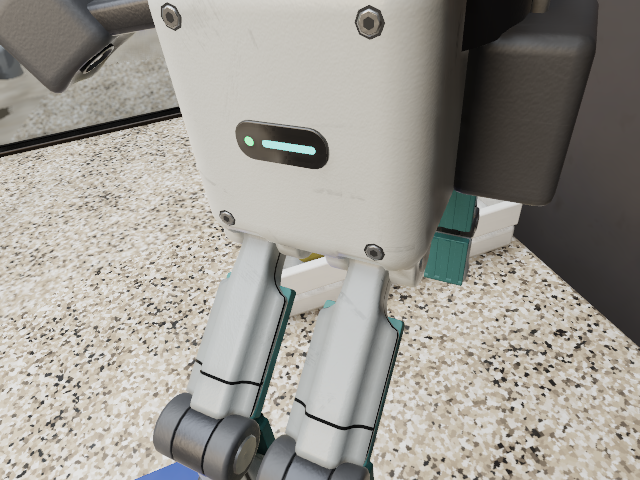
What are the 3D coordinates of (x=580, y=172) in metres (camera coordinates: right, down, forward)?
(0.524, -0.136, 0.915)

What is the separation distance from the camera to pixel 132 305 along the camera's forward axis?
0.558 meters

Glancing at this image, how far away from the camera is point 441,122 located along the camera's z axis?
76 mm

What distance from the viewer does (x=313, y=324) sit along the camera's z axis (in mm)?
510

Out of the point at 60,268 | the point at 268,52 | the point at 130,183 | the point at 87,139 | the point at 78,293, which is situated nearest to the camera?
the point at 268,52

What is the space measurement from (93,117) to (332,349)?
0.994 m

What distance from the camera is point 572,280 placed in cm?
102.3

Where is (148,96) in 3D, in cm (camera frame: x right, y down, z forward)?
(-35.6, -29.8, 94.3)

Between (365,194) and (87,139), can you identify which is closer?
(365,194)

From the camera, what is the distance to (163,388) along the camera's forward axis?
0.464 meters

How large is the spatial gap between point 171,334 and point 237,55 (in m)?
0.489

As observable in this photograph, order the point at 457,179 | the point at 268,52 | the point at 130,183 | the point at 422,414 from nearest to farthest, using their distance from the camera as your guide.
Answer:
1. the point at 268,52
2. the point at 457,179
3. the point at 422,414
4. the point at 130,183

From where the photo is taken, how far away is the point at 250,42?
0.072 m

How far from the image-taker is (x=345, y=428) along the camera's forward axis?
0.306ft

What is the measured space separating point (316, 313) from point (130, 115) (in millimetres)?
678

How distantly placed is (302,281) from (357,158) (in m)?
0.415

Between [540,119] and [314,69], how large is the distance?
0.151ft

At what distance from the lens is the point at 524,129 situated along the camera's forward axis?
8.9 centimetres

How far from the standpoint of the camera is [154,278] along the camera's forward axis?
23.29 inches

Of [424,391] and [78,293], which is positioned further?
[78,293]

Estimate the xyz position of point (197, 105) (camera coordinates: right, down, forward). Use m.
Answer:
(-0.023, -0.025, 0.085)

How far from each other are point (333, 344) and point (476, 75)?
0.200 ft
